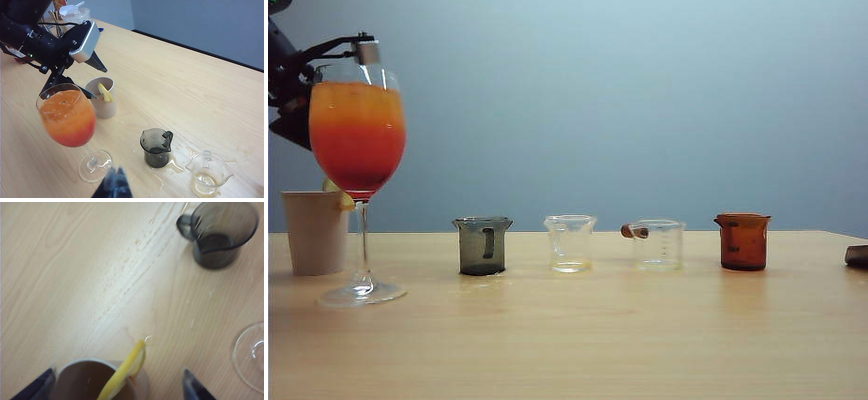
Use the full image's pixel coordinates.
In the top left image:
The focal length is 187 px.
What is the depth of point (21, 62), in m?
0.81
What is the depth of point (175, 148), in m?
0.41
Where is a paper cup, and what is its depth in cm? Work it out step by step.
Location: (104, 110)
Edges: (98, 77), (103, 118)
Size in the image = √((103 − 98)² + (118 − 77)²) = 41 px
Actual size ≈ 11.1 cm
Depth = focal length × actual size ÷ size in the image = 187 × 11.1 ÷ 41 = 50.6 cm
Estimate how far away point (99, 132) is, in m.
0.48
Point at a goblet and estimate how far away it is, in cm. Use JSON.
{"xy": [71, 119], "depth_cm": 26.7}
